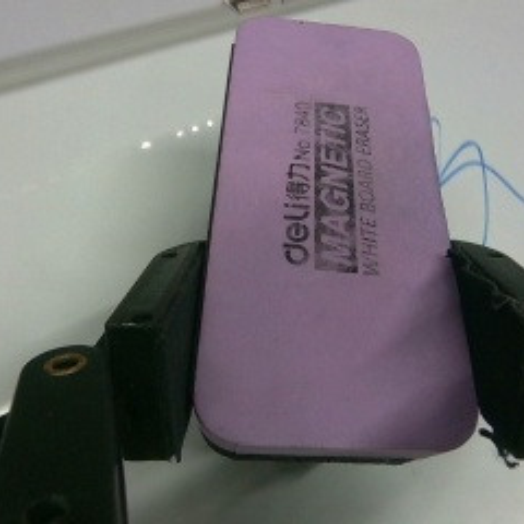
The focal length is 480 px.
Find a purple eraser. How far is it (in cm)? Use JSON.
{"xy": [335, 376], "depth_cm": 7.9}
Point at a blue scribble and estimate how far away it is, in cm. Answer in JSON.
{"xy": [450, 169], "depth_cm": 19.1}
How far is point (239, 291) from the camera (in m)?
0.082
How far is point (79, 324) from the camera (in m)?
0.137
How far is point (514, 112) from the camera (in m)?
0.216
